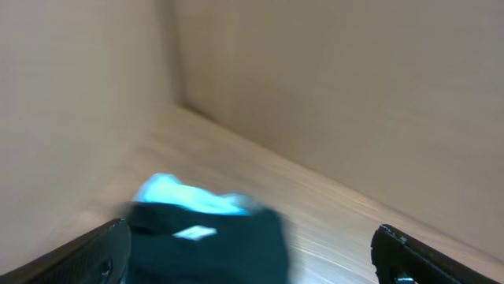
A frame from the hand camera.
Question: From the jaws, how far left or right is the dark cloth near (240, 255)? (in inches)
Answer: left 0.8

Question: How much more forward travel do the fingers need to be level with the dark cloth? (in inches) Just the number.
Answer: 9.4

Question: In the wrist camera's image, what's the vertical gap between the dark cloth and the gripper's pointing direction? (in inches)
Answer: down 11.7

